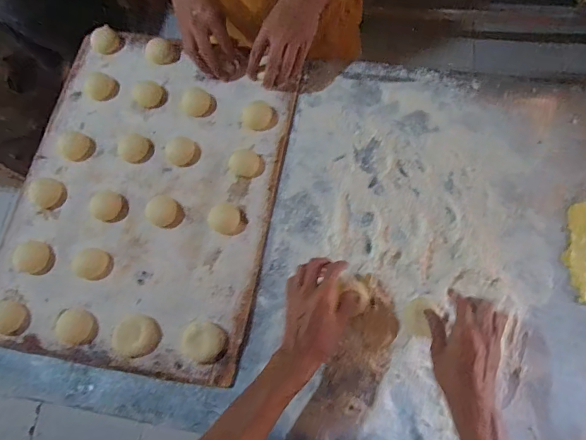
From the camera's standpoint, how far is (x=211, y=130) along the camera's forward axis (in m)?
0.635

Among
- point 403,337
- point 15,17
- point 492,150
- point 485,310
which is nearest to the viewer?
point 485,310

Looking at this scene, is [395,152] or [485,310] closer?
[485,310]

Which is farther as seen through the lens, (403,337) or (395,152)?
(395,152)

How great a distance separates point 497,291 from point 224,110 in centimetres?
52.0

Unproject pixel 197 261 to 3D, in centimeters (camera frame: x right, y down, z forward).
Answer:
(-14.1, 6.2, 56.5)

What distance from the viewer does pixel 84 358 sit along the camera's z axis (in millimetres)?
560

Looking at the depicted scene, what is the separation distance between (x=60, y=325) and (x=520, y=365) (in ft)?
2.142

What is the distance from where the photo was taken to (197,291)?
0.555 meters

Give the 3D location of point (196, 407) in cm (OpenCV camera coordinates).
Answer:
(-13.2, 25.7, 51.9)

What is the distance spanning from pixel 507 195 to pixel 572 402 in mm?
295

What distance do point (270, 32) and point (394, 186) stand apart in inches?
12.51

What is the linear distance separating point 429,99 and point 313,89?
7.93 inches

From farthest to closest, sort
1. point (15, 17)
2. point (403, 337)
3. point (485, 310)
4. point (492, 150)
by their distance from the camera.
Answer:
point (15, 17) → point (492, 150) → point (403, 337) → point (485, 310)

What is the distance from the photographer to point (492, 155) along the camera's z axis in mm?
582

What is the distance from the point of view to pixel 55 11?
1074 millimetres

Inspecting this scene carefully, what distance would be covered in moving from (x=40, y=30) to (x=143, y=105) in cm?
67.1

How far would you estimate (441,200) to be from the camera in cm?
56.7

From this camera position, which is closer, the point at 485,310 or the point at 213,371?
the point at 485,310

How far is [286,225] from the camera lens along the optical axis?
58.1 cm

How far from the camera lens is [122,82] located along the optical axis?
26.56 inches

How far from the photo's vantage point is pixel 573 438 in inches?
17.69

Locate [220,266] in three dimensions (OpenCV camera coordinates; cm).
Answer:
(-10.8, 7.0, 56.4)
